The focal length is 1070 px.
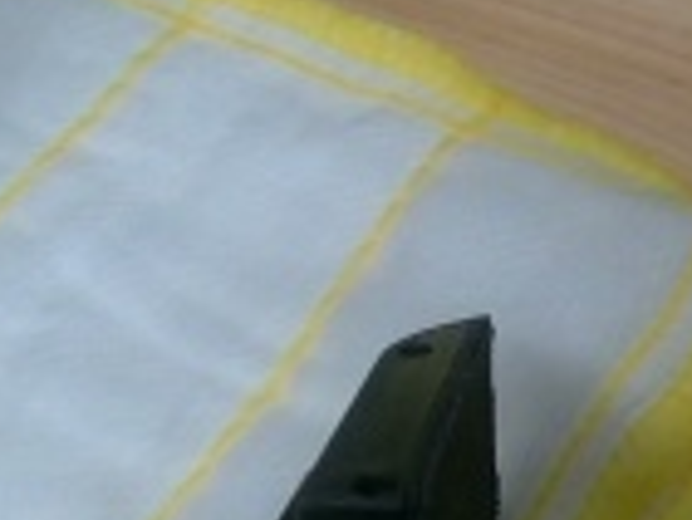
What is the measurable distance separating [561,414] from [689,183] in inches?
1.48

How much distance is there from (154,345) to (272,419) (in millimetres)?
20

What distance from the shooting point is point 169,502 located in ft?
0.42

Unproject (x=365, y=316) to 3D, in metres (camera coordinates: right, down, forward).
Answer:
(0.003, 0.007, 0.133)

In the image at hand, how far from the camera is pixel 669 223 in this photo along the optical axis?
0.12 metres

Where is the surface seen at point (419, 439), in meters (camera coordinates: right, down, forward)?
(0.005, 0.013, 0.076)

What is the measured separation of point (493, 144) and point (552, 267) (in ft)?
0.08

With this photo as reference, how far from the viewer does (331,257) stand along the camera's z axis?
0.14 metres

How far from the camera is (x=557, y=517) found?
10.8 cm

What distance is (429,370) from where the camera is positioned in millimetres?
87

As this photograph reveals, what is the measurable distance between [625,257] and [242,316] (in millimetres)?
48

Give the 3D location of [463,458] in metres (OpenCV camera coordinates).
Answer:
(0.009, 0.016, 0.083)

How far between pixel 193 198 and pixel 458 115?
37 millimetres

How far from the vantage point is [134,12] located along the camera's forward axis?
6.81 inches

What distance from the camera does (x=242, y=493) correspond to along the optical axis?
0.12m

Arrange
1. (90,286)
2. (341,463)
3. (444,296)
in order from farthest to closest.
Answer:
(90,286), (444,296), (341,463)

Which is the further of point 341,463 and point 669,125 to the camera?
point 669,125

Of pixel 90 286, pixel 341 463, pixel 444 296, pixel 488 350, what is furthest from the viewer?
pixel 90 286

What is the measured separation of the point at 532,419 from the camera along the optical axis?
11.5cm

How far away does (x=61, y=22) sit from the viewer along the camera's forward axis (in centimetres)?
17.6

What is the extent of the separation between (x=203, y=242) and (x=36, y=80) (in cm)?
4.2

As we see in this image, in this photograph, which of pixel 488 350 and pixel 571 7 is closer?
pixel 488 350

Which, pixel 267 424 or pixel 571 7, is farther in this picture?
pixel 571 7
